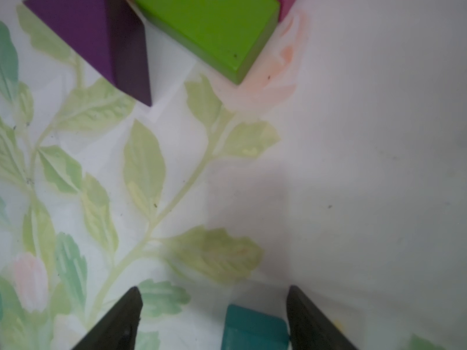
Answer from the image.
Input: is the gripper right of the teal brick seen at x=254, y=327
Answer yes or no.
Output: No
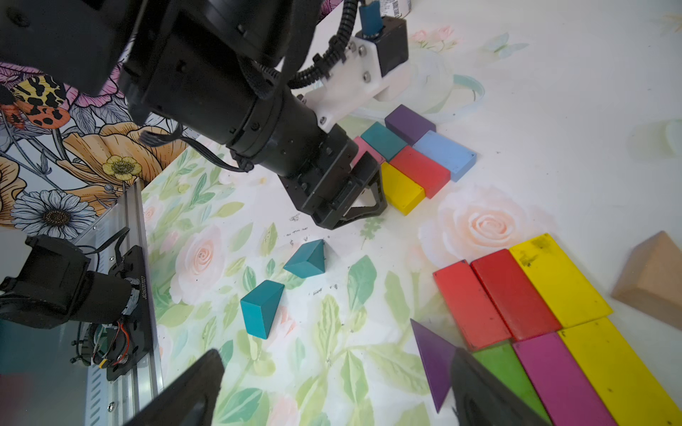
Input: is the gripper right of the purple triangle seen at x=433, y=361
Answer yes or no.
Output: No
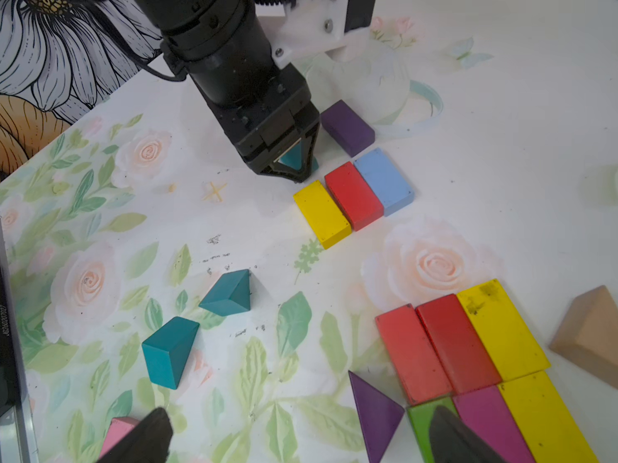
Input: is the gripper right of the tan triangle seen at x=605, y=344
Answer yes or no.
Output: No
